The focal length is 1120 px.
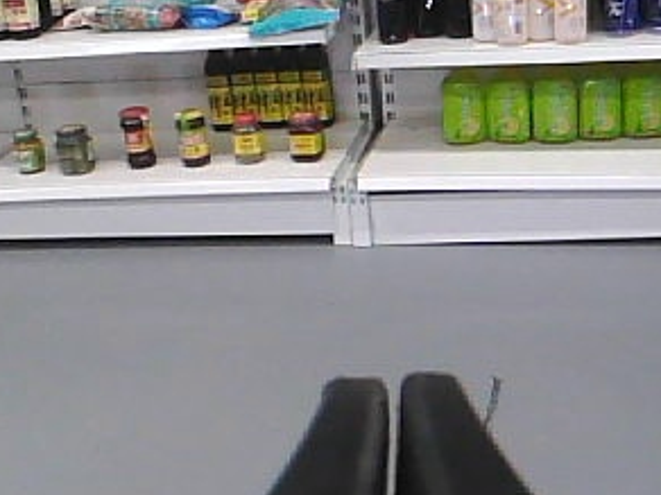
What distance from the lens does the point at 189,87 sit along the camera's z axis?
2.733 meters

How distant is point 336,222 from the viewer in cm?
239.2

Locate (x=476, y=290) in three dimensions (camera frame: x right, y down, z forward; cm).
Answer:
(28.0, 8.4, 216.3)

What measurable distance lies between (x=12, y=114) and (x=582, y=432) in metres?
1.785

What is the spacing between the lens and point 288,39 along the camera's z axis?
2313 mm

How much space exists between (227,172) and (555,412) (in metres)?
1.005

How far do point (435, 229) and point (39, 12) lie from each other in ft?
3.270

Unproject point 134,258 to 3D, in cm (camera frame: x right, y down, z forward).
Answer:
(-42.8, 2.4, 248.1)

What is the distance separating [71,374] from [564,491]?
0.926 metres

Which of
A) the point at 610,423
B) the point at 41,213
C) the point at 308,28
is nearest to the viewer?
the point at 610,423

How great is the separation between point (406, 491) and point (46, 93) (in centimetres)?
285.3

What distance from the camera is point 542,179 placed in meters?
2.254

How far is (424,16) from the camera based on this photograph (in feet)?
7.684

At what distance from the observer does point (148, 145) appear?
8.299 ft

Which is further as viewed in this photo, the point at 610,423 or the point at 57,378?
the point at 57,378

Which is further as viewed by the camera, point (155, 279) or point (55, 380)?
point (155, 279)

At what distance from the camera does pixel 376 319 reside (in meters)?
2.108

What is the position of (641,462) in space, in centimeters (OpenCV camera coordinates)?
(45.0, 31.2, 163.4)

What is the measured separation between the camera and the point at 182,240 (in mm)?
2539

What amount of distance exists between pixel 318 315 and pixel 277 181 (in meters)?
0.377

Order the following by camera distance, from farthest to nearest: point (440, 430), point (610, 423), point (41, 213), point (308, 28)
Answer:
point (41, 213) > point (308, 28) > point (610, 423) > point (440, 430)

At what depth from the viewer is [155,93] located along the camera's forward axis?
2.761m
